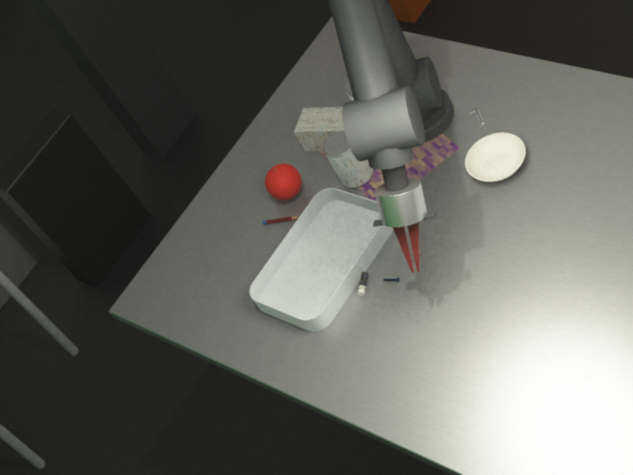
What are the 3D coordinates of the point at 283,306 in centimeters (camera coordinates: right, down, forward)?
(-6.7, 14.1, 251.3)

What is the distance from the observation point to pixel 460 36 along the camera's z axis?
3949mm

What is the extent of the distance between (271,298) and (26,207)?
1.327 meters

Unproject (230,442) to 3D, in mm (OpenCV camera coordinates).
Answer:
(-233, 556, 3346)

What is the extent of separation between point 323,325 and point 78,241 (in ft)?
5.112

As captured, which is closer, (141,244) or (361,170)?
(361,170)

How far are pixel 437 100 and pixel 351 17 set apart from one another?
1.402 feet

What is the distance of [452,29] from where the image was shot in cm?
398.2

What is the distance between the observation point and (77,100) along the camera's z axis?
4537mm

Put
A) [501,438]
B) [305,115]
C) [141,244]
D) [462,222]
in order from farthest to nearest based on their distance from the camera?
[141,244]
[305,115]
[462,222]
[501,438]

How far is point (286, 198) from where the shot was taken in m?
2.665

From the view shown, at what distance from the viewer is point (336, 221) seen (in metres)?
2.597

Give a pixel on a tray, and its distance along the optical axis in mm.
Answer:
(320, 260), 2549 mm

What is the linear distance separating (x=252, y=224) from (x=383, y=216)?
0.541 meters

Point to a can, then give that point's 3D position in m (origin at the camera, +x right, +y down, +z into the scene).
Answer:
(346, 161), at (0.062, -0.158, 2.568)

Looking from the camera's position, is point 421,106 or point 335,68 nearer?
point 421,106

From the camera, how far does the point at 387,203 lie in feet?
7.202

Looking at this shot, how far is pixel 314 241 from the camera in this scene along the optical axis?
8.490ft

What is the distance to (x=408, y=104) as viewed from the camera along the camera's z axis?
2.131 meters
